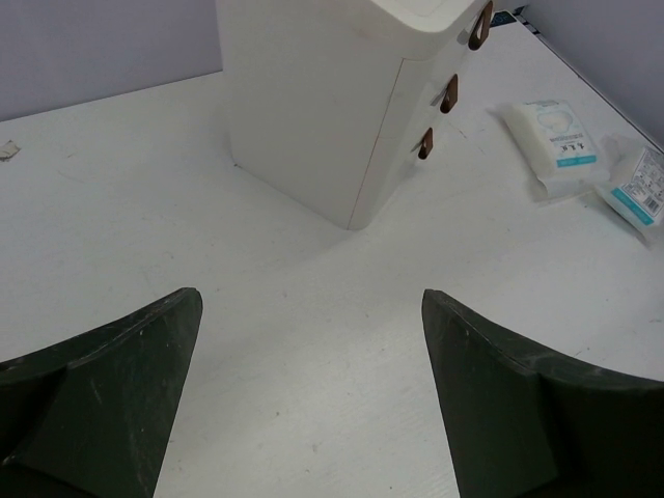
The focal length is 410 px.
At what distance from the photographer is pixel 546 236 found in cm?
50.4

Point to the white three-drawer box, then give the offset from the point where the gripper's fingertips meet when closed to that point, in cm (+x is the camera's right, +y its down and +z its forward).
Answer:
(332, 114), offset (1.2, -13.4, 19.7)

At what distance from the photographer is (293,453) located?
360 mm

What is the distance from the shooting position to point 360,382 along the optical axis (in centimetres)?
39.6

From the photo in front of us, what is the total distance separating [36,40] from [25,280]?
0.266 m

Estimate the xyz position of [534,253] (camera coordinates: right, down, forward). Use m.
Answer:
(0.255, 0.001, 0.490)

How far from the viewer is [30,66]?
46.3 centimetres

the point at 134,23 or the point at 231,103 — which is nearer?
the point at 231,103

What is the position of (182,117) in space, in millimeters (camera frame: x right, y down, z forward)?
(-185, -176, 529)

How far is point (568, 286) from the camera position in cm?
47.3

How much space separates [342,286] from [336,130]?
0.550ft

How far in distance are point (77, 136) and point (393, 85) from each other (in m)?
0.411

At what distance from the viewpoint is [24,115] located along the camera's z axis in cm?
50.3

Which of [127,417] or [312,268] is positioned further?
[312,268]

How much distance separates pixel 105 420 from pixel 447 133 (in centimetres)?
56.9

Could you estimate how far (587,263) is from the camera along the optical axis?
1.615 feet

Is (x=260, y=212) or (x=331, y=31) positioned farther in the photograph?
(x=260, y=212)

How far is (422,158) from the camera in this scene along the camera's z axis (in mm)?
503
